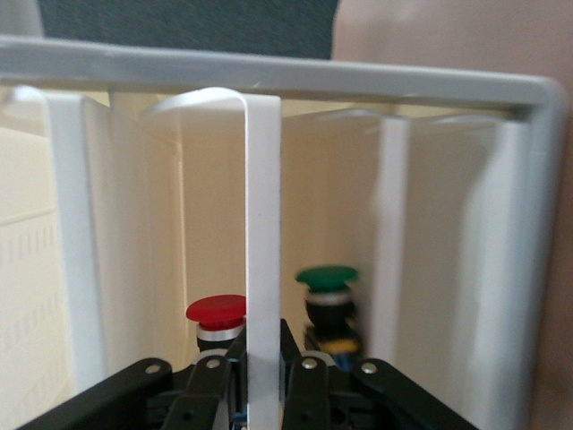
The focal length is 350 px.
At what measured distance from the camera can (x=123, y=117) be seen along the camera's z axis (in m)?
0.165

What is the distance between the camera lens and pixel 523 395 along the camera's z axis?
0.197 metres

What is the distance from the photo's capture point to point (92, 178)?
12.8 centimetres

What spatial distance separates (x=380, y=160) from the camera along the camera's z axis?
0.168 meters

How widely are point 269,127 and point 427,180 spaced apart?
0.470ft

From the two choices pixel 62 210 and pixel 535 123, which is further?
pixel 535 123

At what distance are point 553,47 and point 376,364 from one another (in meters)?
0.189

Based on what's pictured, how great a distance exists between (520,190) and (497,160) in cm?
1.9

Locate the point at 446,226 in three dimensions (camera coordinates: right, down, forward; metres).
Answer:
(0.101, 0.005, 0.222)

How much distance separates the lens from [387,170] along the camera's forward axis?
16.8 centimetres

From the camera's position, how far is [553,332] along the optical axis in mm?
180

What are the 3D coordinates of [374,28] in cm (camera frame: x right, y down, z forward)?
(9.7, -21.6, 39.1)

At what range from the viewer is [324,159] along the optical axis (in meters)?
0.270

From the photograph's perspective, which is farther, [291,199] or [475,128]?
[291,199]

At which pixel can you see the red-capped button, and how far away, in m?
[216, 310], 0.160 m

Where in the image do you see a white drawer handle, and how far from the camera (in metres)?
[261,225], 0.118 metres

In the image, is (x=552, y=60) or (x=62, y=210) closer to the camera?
(x=62, y=210)

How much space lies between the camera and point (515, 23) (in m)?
0.205

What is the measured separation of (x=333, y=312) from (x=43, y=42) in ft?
0.599
